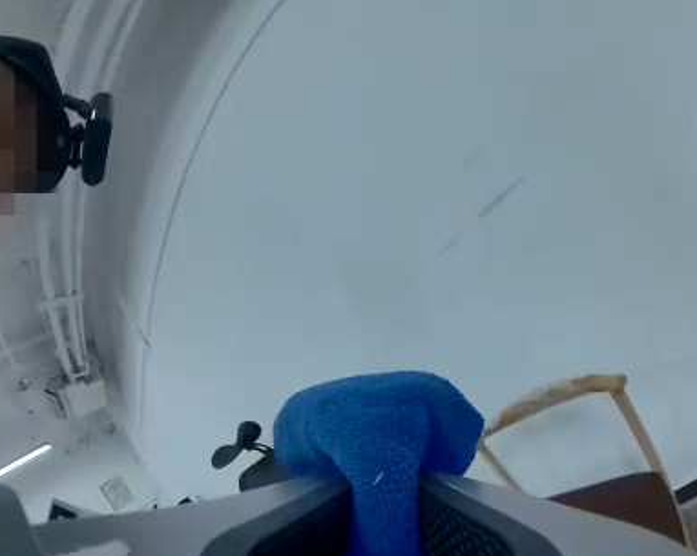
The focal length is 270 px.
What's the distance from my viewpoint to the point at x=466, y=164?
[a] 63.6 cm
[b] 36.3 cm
[a] 63.6 cm
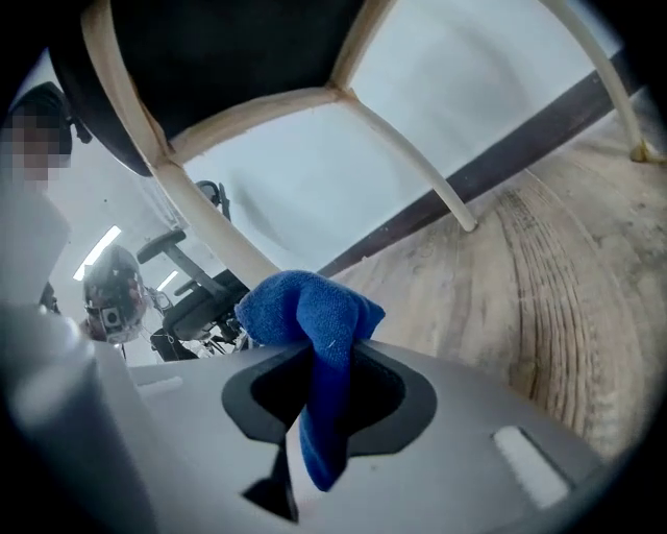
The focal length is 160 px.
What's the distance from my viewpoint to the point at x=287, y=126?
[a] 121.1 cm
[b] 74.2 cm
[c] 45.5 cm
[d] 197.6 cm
[c] 45.5 cm
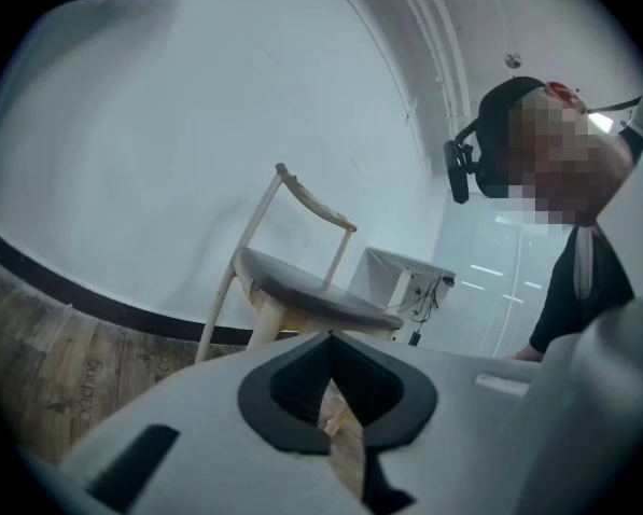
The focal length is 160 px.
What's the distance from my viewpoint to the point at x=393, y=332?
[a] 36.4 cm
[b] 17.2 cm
[a] 36.4 cm
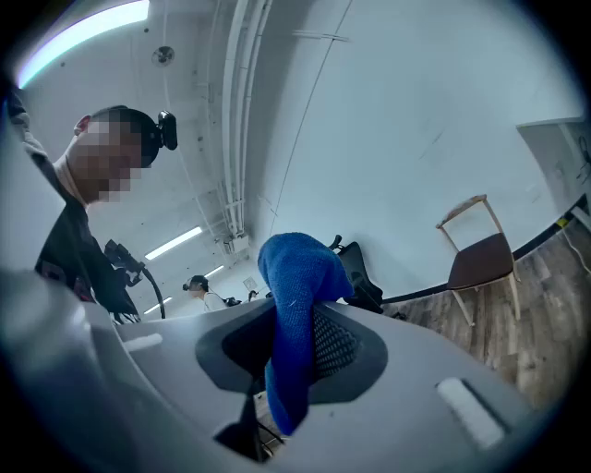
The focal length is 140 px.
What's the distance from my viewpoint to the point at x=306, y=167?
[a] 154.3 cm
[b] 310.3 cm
[a] 154.3 cm
